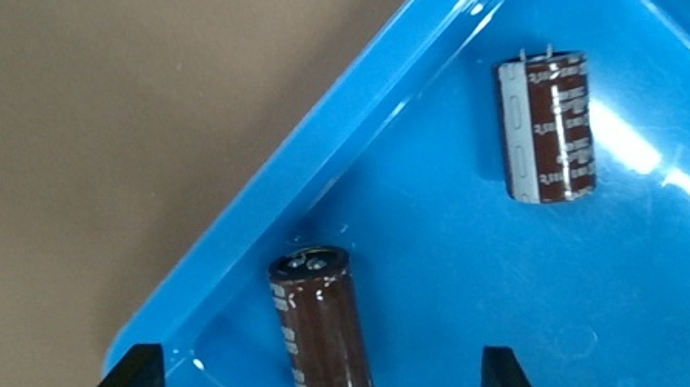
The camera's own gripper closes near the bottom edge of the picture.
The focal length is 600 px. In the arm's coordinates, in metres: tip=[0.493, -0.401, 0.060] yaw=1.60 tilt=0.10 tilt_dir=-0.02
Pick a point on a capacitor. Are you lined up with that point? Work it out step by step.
Capacitor: pixel (312, 282)
Spot straight below the gripper: (329, 319)
Gap right in the picture ~ -0.006 m
Gap up in the picture ~ 0.013 m
Picture right, in the arm's axes = (cos(yaw), sin(yaw)) = (cos(1.60), sin(1.60)) = (-0.029, 1.000)
Picture up, in the arm's axes = (-sin(yaw), cos(yaw)) = (-1.000, -0.029)
Move = gap right * picture right + gap up * picture up = -0.006 * (-0.029, 1.000) + 0.013 * (-1.000, -0.029) = (-0.013, -0.006) m
Target = tip + move = (0.493, -0.401) + (-0.013, -0.006) = (0.480, -0.407) m
Length of the move = sqrt((-0.013)**2 + (-0.006)**2) = 0.014 m
Lined up (within 0.02 m)? 0.014 < 0.02, so yes
